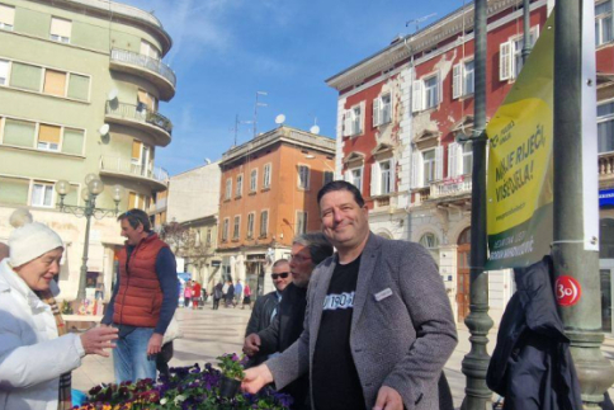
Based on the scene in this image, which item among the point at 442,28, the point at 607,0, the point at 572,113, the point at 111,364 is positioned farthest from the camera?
the point at 442,28

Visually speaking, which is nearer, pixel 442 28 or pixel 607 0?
pixel 607 0

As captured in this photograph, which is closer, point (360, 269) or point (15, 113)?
point (360, 269)

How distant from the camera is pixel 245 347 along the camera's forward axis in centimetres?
352

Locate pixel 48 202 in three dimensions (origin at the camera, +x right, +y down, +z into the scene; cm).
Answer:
(-1327, -13, 2568)

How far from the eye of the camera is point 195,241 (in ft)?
141

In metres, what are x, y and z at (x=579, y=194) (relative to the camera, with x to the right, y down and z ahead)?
(1.51, -0.05, 2.93)

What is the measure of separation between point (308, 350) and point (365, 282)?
556 mm

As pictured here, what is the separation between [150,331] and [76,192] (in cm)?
2435

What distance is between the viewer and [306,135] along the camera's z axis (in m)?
36.7

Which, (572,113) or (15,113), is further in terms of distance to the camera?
(15,113)

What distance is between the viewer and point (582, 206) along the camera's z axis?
2918 millimetres

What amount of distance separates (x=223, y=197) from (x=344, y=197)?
1582 inches

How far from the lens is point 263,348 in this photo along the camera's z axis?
138 inches

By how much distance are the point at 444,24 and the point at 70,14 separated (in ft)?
63.2

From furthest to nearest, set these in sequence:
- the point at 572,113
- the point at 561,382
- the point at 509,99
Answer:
the point at 509,99 > the point at 572,113 > the point at 561,382

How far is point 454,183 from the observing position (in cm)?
2129

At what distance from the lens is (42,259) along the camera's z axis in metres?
2.47

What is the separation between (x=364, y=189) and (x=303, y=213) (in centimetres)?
993

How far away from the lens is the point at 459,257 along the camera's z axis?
21652 millimetres

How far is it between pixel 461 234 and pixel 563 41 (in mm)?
19254

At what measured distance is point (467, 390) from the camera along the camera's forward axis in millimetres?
4635

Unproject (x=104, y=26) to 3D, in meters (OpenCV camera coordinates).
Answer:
(-11.07, -9.75, 27.93)
